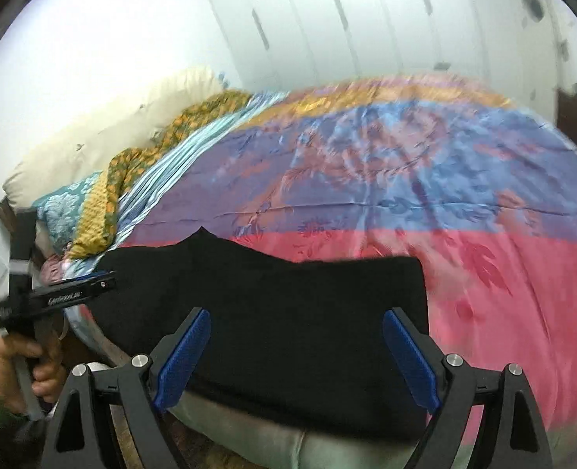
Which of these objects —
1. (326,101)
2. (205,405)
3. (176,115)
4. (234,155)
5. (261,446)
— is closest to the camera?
(261,446)

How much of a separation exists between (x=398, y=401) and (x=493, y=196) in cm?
33.0

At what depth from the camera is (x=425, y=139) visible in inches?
17.52

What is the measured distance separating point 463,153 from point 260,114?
3.384 feet

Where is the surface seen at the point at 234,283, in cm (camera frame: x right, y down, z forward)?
(-6.9, 6.2, 29.9)

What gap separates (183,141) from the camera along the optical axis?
97.3cm

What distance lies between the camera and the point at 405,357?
0.258 feet

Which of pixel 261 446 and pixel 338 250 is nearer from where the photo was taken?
pixel 261 446

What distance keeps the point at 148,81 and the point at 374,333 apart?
5.514ft

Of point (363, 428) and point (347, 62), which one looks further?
point (347, 62)

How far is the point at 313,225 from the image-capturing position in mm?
364

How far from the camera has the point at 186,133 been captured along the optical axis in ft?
3.508

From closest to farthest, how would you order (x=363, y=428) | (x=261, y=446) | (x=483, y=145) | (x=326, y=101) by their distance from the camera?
(x=363, y=428) < (x=261, y=446) < (x=483, y=145) < (x=326, y=101)

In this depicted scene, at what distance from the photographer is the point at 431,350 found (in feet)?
0.230

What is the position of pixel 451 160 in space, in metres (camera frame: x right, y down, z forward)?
(0.305, -0.143, 0.363)

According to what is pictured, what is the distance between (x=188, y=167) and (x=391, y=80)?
116.5cm

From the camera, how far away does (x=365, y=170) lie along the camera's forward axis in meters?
0.429

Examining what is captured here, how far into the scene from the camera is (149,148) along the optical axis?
1.001 meters

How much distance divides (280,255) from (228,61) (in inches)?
98.63

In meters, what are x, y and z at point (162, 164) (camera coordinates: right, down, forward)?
(-0.511, -0.287, 0.850)

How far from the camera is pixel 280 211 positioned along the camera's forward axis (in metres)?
0.425

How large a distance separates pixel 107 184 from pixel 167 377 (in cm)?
89.6
